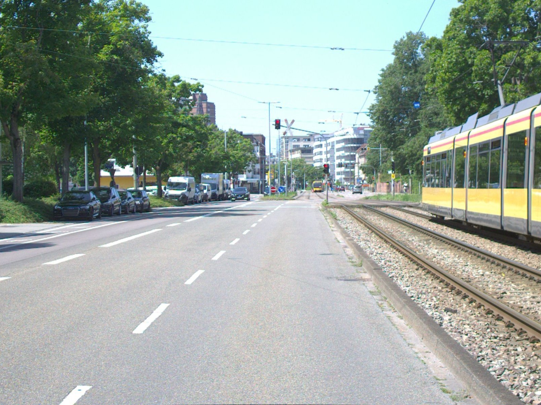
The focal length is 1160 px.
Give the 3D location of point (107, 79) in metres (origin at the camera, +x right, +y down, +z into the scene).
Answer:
(-8.01, -6.00, 56.75)

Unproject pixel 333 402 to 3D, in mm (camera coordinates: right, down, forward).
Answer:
(446, 1411, 8232)

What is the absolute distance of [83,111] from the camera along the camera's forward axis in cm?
5822

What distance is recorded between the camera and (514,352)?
1052 centimetres

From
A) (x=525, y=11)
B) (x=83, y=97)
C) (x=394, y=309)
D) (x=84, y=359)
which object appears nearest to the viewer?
(x=84, y=359)

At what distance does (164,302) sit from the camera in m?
15.1

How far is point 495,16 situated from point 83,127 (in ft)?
91.1

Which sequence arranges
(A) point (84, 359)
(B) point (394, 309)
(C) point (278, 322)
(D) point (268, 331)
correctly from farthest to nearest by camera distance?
1. (B) point (394, 309)
2. (C) point (278, 322)
3. (D) point (268, 331)
4. (A) point (84, 359)

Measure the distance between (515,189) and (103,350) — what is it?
18439 millimetres

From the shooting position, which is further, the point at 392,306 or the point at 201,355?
the point at 392,306

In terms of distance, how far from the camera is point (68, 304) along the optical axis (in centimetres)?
1475

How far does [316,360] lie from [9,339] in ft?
10.3

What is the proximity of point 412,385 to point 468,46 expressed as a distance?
222 ft

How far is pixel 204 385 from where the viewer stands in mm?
8848

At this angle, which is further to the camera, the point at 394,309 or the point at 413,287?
the point at 413,287

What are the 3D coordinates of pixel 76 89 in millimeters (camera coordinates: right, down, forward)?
(-9409, -5436, 56103)

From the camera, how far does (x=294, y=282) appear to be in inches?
733

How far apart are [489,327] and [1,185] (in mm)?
53586

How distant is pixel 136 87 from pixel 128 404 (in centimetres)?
6054

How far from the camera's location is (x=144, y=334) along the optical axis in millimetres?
11796

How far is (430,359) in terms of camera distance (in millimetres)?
10571

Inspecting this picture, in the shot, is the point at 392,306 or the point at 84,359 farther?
the point at 392,306

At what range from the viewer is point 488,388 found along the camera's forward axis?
27.4 ft
